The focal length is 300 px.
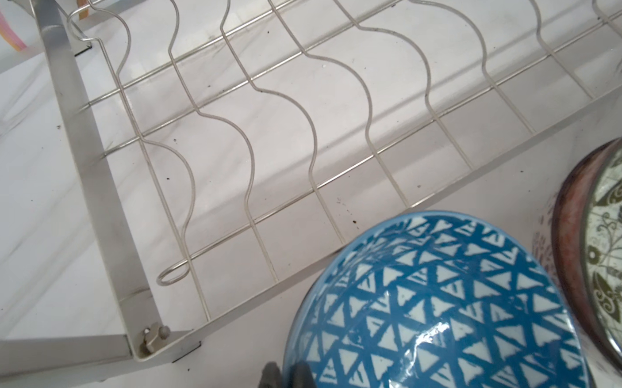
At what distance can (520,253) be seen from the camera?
12.6cm

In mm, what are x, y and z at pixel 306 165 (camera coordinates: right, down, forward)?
(-4, -17, 205)

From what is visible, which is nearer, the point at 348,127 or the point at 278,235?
the point at 278,235

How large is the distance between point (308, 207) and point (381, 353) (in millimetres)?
92

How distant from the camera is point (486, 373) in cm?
13.1

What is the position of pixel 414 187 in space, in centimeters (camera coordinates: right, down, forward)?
(6.6, -0.4, 19.9)

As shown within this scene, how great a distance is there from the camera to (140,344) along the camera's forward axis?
0.118 meters

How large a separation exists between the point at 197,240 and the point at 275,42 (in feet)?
0.509

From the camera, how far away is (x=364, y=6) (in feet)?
0.803

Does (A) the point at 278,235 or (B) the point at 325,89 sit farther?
(B) the point at 325,89

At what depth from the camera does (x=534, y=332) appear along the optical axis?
0.127 metres

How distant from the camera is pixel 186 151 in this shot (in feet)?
0.704

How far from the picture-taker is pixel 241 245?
19.1 cm

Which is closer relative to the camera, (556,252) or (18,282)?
(556,252)

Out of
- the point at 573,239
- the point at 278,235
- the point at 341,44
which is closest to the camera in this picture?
the point at 573,239

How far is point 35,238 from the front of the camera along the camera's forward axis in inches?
8.03

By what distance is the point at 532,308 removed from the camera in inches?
5.01

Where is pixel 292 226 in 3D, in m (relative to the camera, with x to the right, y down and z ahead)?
(-0.013, 0.020, 0.194)

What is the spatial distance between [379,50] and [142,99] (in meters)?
0.188

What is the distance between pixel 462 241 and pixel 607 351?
59mm

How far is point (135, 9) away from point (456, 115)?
0.286 m

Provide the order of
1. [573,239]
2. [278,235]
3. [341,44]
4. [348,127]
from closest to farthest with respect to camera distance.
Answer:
[573,239] < [278,235] < [348,127] < [341,44]

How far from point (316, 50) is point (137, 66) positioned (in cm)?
15.1
